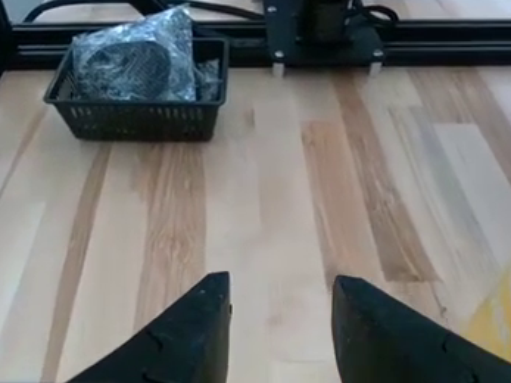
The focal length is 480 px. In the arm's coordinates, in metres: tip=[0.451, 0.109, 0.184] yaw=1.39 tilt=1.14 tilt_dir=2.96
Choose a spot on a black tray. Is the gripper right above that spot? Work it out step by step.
Black tray: pixel (133, 121)
Where the gripper would land: below the picture
Error right in the picture ≈ -0.105 m
Error up in the picture ≈ 0.290 m
Picture right, in the arm's axes = (cos(yaw), sin(yaw)) = (cos(1.39), sin(1.39)) = (0.180, 0.984)
Picture up, in the arm's axes = (-sin(yaw), cos(yaw)) = (-0.984, 0.180)
Move = error right × picture right + error up × picture up = -0.105 × (0.180, 0.984) + 0.290 × (-0.984, 0.180) = (-0.304, -0.051) m
Goal = tip + move = (0.451, 0.109) + (-0.304, -0.051) = (0.147, 0.058) m
Distance to move = √((-0.304)² + (-0.051)²) = 0.308 m
Lined up (within 0.02 m)? 0.308 ≥ 0.02, so no
